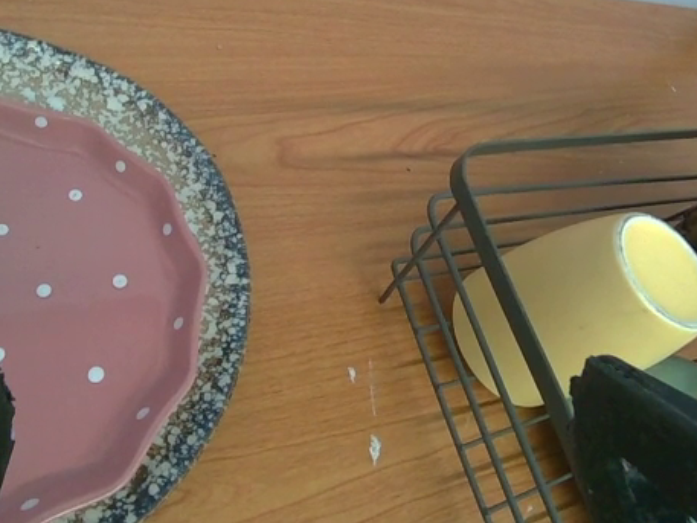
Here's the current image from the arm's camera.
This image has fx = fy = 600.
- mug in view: true
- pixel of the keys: keys not visible
